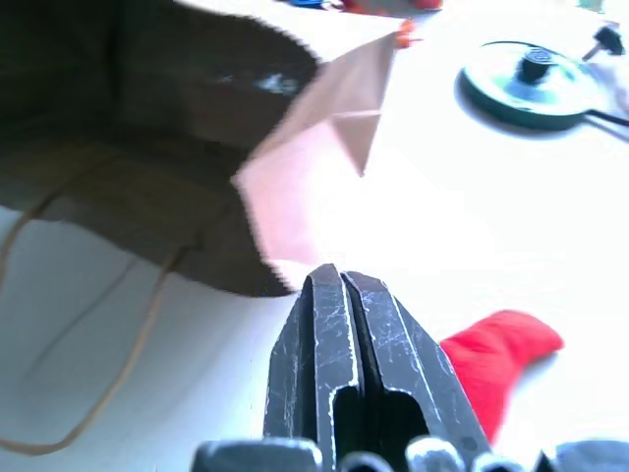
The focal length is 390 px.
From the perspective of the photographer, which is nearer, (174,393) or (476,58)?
(174,393)

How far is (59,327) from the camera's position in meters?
0.203

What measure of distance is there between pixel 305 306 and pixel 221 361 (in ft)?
0.465

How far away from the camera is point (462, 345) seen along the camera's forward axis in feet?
0.652

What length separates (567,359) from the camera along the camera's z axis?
0.215 m

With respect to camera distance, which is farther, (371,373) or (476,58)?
(476,58)

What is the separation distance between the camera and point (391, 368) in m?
0.060

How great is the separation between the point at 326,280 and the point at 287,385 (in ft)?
0.087

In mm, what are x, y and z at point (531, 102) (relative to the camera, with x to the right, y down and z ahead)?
(197, -118, 342)

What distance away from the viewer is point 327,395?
56 millimetres

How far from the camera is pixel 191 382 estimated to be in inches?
7.59

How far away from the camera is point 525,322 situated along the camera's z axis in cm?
21.0

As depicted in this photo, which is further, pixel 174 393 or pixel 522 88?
pixel 522 88

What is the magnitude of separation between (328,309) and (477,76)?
374mm

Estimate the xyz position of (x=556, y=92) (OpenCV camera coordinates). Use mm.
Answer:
(225, -130, 349)

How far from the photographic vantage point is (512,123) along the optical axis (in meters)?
0.345

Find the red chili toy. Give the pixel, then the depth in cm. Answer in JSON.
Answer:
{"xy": [497, 360], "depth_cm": 19.3}

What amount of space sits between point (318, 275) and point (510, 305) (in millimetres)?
197
